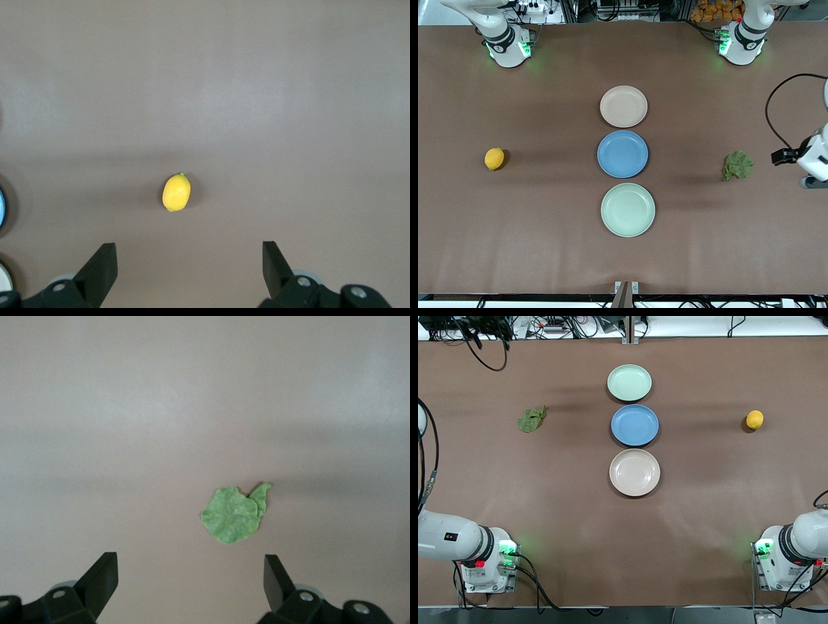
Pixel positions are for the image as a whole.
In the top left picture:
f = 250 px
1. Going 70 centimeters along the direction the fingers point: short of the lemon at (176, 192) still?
No
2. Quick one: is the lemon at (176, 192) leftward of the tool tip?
Yes
